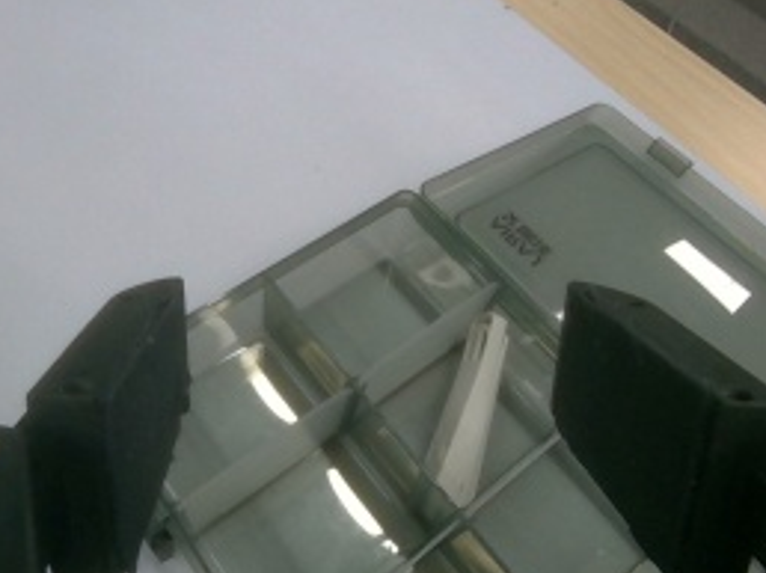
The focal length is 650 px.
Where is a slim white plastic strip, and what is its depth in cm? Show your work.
Position in the image: (467, 402)
Opposite edges: (442, 409), (491, 420)
Span in the image = √((491 - 442)² + (420 - 409)²) = 50 px
Physical span ≈ 1.6 cm
Distance from the camera = focal length · physical span / span in the image = 650 · 1.6 / 50 = 20.8 cm
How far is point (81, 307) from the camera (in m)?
0.247
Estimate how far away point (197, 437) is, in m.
0.223
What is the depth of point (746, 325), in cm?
26.2
